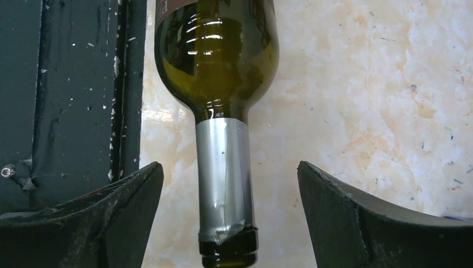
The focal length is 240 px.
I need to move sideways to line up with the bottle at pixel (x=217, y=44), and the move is 0.5 centimetres left.
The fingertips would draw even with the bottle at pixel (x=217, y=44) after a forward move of 2.8 centimetres.
